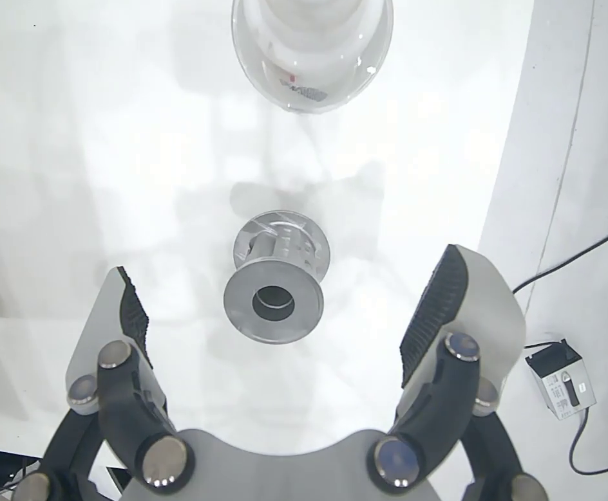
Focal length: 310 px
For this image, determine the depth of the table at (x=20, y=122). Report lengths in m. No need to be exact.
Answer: 0.17
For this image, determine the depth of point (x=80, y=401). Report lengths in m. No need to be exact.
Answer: 0.07
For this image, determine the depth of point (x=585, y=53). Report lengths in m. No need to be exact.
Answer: 0.61
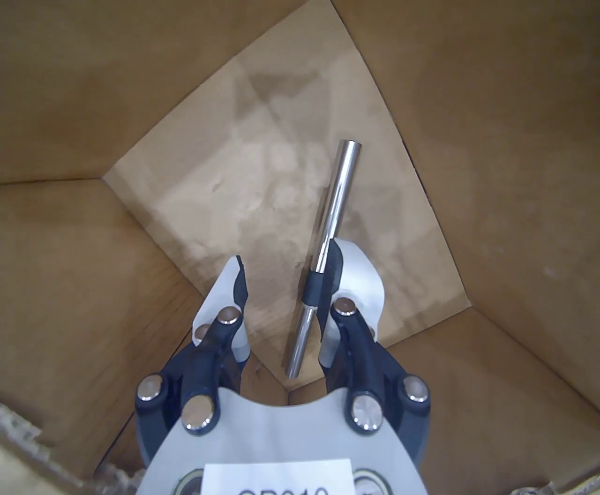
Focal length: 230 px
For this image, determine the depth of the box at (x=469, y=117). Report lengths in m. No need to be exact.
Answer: 0.10
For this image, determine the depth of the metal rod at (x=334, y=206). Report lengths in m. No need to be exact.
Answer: 0.18
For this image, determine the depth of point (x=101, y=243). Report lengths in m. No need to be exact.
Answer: 0.16
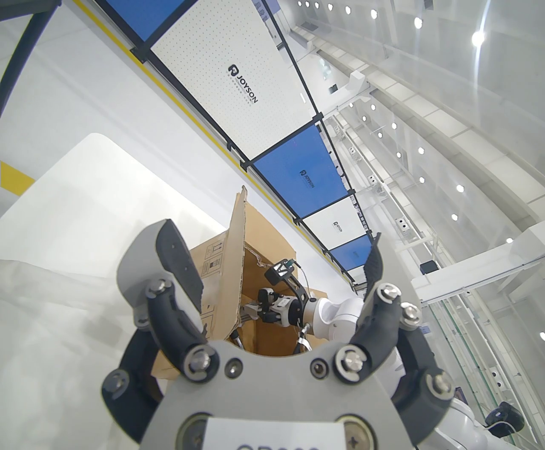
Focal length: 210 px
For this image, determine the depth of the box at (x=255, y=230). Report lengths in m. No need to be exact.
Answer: 0.51
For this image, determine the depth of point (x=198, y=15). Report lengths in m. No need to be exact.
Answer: 1.59
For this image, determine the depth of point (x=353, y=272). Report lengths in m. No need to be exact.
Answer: 5.14
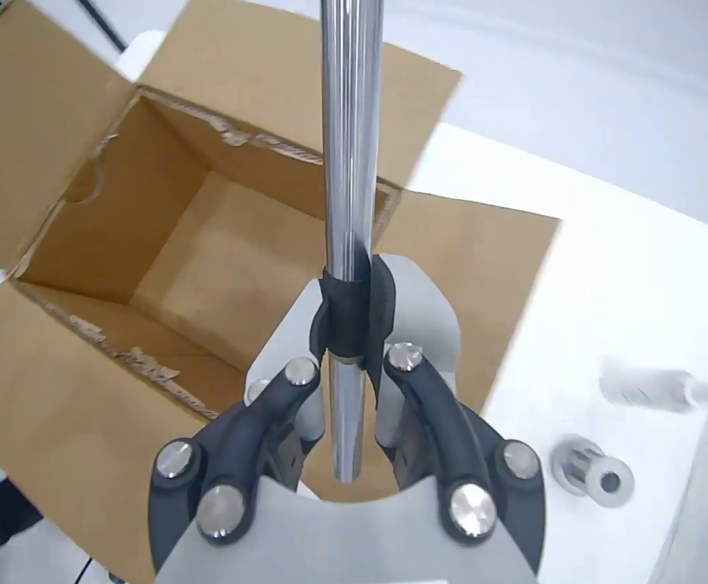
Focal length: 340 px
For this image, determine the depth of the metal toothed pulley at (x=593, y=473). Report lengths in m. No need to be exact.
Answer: 0.31
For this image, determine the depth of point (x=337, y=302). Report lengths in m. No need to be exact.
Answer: 0.12
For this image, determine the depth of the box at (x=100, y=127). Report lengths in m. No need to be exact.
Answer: 0.33
